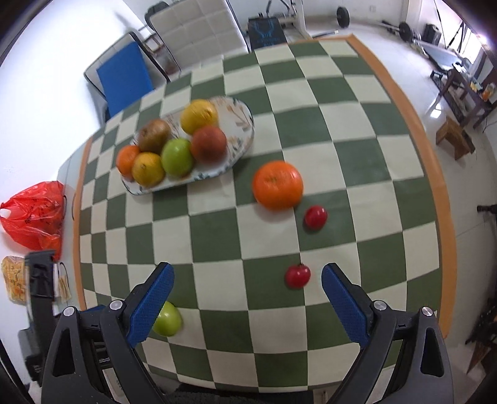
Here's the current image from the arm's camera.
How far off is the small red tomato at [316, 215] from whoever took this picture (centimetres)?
22.6
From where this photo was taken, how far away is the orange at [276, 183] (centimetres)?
22.0
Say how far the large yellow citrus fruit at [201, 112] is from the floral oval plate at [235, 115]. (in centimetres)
6.4
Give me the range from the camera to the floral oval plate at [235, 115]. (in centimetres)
29.4
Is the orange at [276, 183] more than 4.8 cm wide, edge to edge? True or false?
True.
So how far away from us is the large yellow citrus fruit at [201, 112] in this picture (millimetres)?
256
